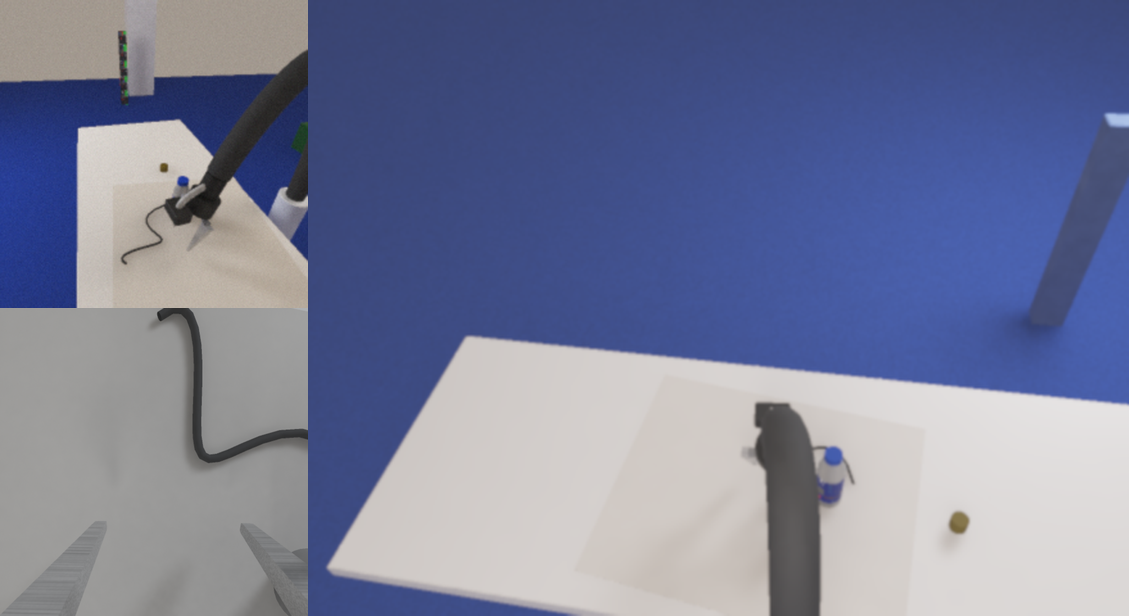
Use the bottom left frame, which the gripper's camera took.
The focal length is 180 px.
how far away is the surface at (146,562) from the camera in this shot 11.7 centimetres
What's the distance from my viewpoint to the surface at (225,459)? 11.9 centimetres
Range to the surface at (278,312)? 13.2 centimetres
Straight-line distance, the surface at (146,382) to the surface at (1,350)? 10.8 centimetres
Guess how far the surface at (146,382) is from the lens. 12.8 centimetres
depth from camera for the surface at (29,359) 12.9 centimetres
